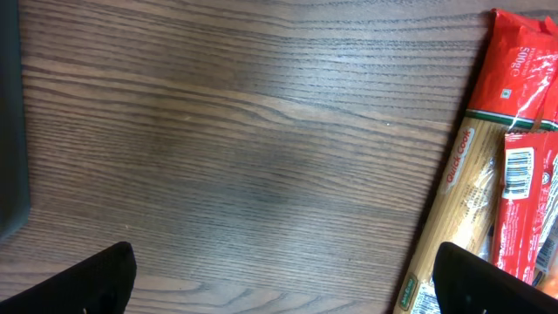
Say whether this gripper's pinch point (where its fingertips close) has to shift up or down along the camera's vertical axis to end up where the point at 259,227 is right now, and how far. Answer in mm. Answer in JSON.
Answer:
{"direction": "down", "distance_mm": 22}

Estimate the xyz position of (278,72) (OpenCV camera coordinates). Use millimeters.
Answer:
(-1, -59, 196)

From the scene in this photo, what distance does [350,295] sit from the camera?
248 millimetres

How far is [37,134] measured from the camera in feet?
0.665

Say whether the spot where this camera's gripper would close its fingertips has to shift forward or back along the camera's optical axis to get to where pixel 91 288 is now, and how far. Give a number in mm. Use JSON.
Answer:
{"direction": "back", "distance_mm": 21}

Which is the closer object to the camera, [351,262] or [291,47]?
[291,47]

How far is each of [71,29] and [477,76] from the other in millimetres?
280

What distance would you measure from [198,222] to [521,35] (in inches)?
9.99

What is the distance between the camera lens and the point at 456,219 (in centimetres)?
20.2

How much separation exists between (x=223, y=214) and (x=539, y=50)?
236mm

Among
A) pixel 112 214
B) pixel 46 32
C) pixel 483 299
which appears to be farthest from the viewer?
pixel 112 214

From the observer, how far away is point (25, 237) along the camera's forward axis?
224 mm

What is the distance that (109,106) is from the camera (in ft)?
0.652

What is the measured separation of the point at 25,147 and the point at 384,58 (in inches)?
10.46

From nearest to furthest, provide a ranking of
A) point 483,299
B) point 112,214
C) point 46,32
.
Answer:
point 483,299, point 46,32, point 112,214

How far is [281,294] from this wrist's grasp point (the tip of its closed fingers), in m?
0.173

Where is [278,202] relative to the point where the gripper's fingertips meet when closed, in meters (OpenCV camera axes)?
(0.000, 0.001, 0.127)

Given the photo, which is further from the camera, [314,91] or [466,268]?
[314,91]

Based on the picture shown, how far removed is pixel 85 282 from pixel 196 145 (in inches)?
5.61

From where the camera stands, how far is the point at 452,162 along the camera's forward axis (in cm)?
20.5

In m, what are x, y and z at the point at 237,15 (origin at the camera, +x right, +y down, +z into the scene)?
(-0.028, -0.094, 0.186)

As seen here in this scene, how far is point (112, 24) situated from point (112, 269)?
16.9 cm

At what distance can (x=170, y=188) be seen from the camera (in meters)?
0.217

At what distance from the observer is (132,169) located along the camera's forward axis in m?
0.212

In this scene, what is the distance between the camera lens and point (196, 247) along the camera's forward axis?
23.1cm

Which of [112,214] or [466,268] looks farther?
[112,214]

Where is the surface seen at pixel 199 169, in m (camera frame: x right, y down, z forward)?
(-0.061, 0.009, 0.213)
